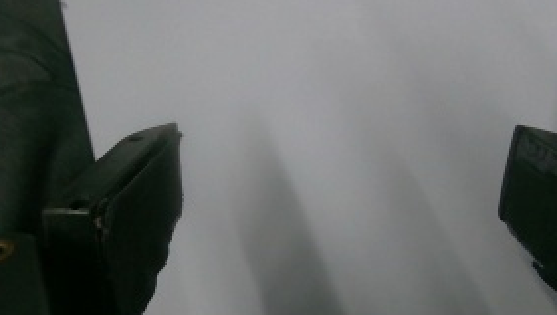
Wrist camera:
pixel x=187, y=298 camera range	14 cm
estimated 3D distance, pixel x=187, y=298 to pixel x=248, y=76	8 cm
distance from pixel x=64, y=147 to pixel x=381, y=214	16 cm
